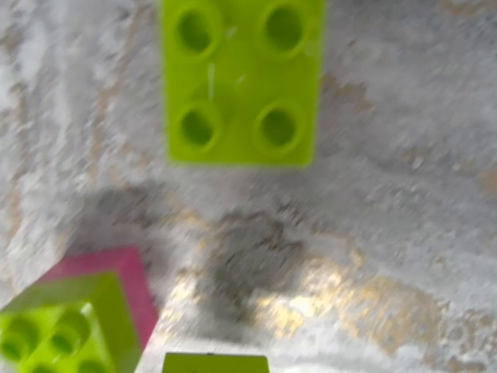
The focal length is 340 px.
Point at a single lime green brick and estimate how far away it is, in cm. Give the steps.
Location: (241, 73)
Edges: (162, 74), (320, 74)
Size in the image = 320 - 162 = 158 px
Real size ≈ 3.1 cm
Distance from the camera = focal length × real size / size in the image = 340 × 3.1 / 158 = 6.7 cm
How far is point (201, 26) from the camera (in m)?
0.07
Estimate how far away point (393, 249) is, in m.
0.12
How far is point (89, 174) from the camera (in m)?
0.12
